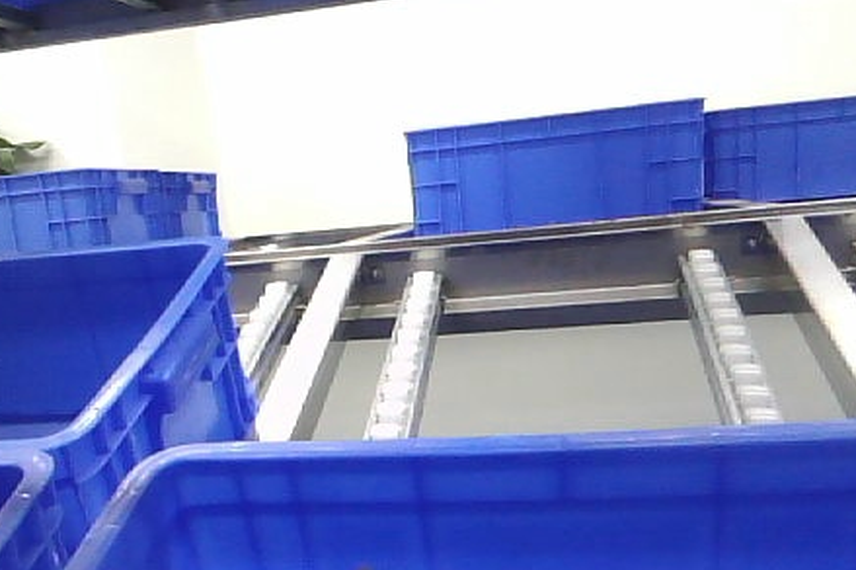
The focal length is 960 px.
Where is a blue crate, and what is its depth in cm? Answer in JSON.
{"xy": [615, 162], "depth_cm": 142.9}
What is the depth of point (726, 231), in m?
1.062
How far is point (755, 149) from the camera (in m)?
1.700
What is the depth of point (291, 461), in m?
0.480
